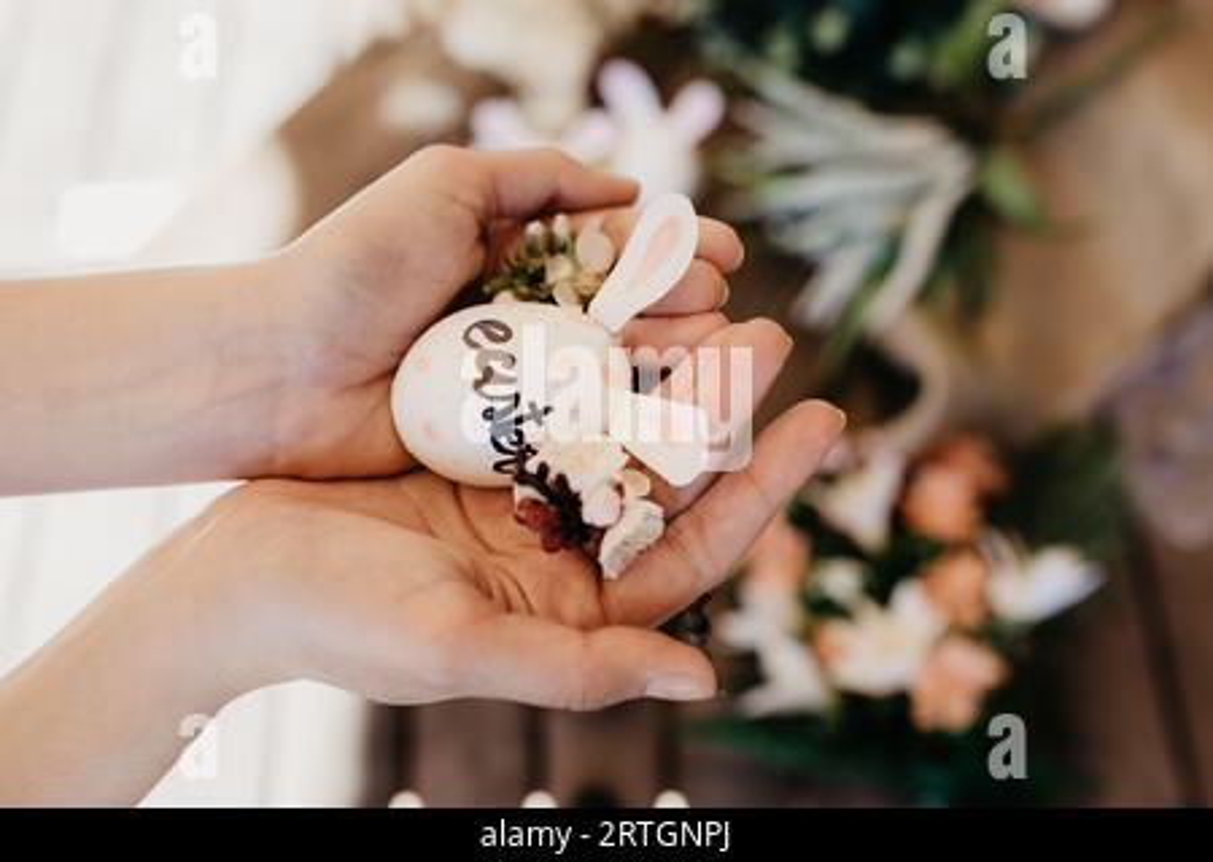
1. Does the white egg @ (500, 383) measure less than 0.8 inches from side to side? Yes or no?
No.
2. What's the overall length of the felt bunny ears @ (626, 300) in inches?
Approx. 3.0 inches.
3. What's the depth of the white egg @ (500, 383) in this frame in inches?
Approx. 20.9 inches.
4. Along the viewing direction, how far away is the felt bunny ears @ (626, 300) in inches?
Approx. 21.6 inches.
